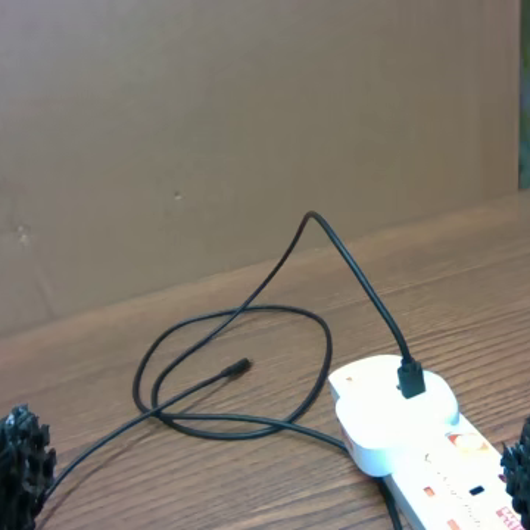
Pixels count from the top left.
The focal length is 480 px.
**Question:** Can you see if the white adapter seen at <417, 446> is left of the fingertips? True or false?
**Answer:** false

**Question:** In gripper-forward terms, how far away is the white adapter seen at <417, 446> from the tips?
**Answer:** 0.130 meters

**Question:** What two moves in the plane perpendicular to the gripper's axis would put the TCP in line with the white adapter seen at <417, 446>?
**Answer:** right 0.072 meters, down 0.135 meters

